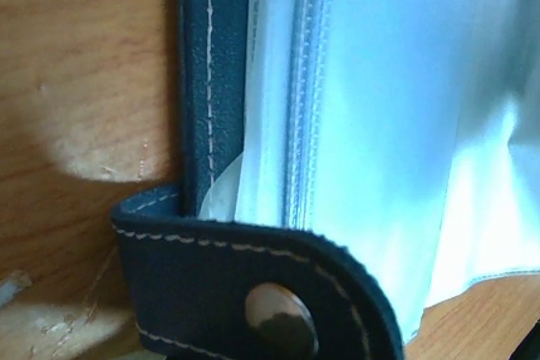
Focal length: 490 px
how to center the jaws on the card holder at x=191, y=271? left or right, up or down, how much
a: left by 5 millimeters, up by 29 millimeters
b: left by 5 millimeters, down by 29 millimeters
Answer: a
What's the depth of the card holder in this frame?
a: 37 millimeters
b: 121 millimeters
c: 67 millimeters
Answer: c
